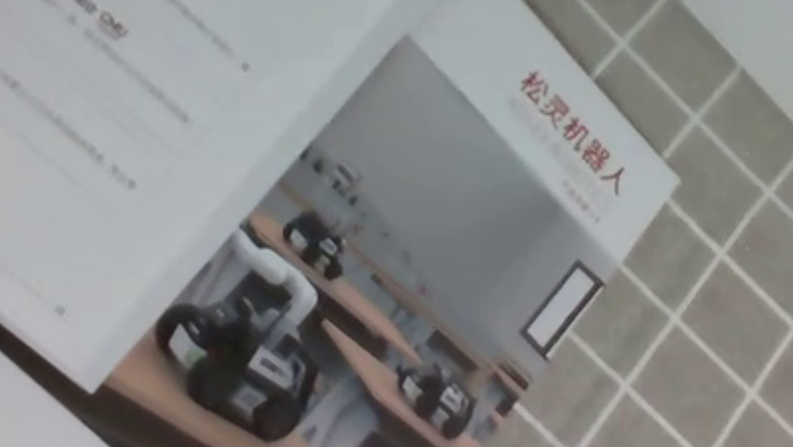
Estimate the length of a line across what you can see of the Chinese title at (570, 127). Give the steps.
Real size ≈ 6.3 cm
Endpoints: (525, 77), (620, 183)
Apparent size = √((620 − 525)² + (183 − 77)²) = 142 px
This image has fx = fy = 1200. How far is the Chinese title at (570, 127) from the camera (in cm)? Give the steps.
Depth = focal length × real size ÷ apparent size = 1200 × 6.3 ÷ 142 = 53.2 cm
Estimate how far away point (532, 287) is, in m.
0.500
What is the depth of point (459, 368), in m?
0.479
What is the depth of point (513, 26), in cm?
51.9
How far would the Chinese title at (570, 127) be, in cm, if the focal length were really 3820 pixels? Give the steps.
Depth = focal length × real size ÷ apparent size = 3820 × 6.3 ÷ 142 = 169.5 cm
